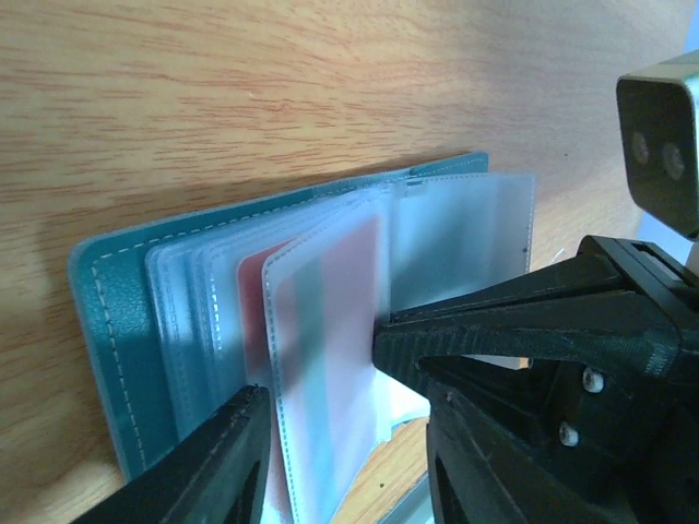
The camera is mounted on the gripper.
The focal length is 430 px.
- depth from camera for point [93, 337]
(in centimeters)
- 7.8 centimeters
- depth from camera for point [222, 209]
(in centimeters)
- 9.5 centimeters
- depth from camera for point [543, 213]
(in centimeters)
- 26.1 centimeters
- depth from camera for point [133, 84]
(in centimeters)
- 7.7 centimeters
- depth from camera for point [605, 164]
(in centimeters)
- 34.9 centimeters
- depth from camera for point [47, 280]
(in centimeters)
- 7.4 centimeters
